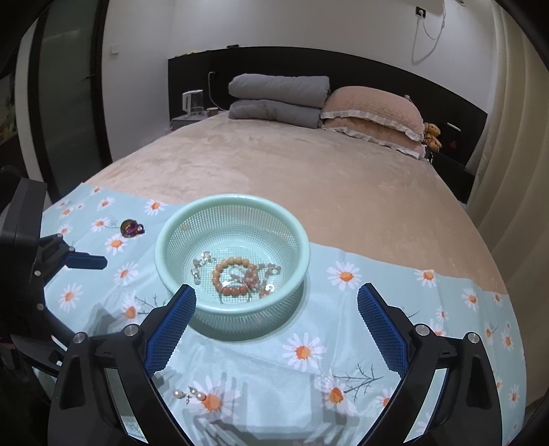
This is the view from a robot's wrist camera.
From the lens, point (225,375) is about 0.203 metres away.
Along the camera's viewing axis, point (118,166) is 0.624 metres out.
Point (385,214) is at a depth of 0.478 metres.
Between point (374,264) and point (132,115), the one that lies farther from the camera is point (132,115).
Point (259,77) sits 1.082 metres from the camera.
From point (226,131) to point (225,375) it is 1.004 metres.
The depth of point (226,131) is 0.946 metres.
